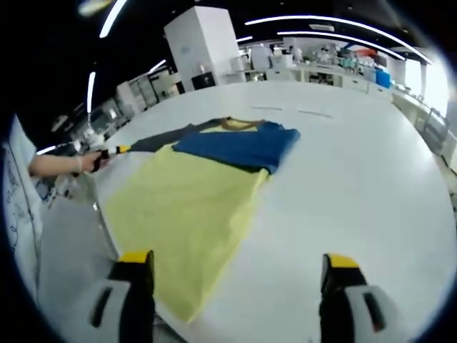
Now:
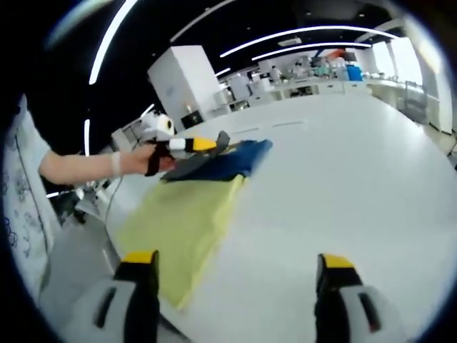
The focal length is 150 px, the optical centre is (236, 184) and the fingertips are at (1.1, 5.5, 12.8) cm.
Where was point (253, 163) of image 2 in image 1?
[281, 155]
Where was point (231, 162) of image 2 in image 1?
[257, 150]
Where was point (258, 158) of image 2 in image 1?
[286, 149]
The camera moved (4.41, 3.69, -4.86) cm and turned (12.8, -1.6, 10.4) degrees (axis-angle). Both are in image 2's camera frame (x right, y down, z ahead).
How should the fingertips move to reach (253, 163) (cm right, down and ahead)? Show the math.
Same point in image 1: (281, 155)
Lens distortion: small
With the camera's turn undone = (281, 155) rotated by (-12.8, 1.6, -10.4) degrees = (282, 181)
Shift in x = 282 - 253 = 29 px
Pixels from centre = 282 - 236 = 46 px
Depth = (focal length · move right - pixels from centre · move ahead) / shift = (150 · 4.41 - 46 · (-4.86)) / 29 = (661.5 - (-223.56)) / 29 = 885.06 / 29 = 30.5 cm
Right of the camera ≈ 3.7 cm
Down from the camera ≈ -4.3 cm
From the fingertips = (right, down, depth) - fingertips = (3.7, -4.3, 30.5) - (1.1, 5.5, 12.8) = (2.6, -9.8, 17.7) cm
Would the fingertips close on that exact spot? no
